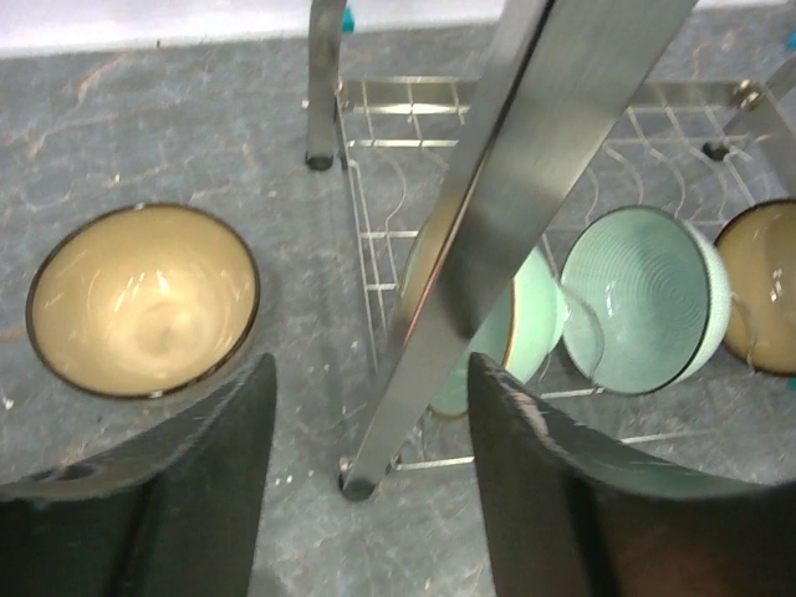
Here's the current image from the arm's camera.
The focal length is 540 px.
Compare the depth of the dish rack at (700, 156) and the tan bowl at (143, 292); which is closer to the camera?
The tan bowl
Does the tan bowl at (143, 292) have a width larger than 300 millimeters?
No
Using depth, how far is the dish rack at (700, 156) from the tan bowl at (143, 292) (mm)?
Approximately 507 millimeters
